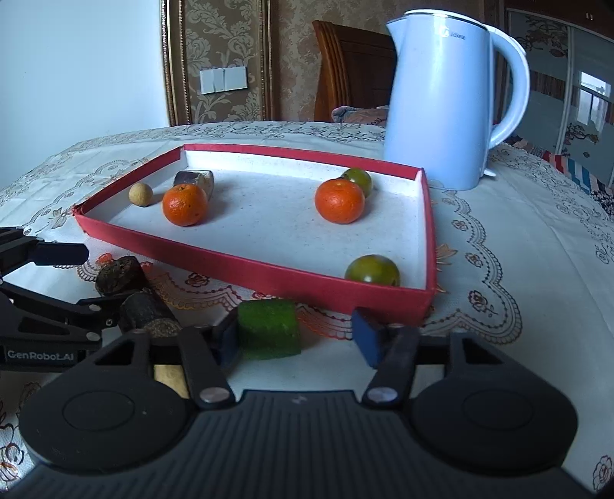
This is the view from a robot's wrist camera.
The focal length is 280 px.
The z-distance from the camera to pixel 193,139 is 50.0 cm.
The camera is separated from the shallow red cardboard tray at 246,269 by 17.1 cm.
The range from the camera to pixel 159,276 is 19.9 cm.
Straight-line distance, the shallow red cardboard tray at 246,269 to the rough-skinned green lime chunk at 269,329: 5.7 cm.
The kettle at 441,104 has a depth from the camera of 28.5 cm.
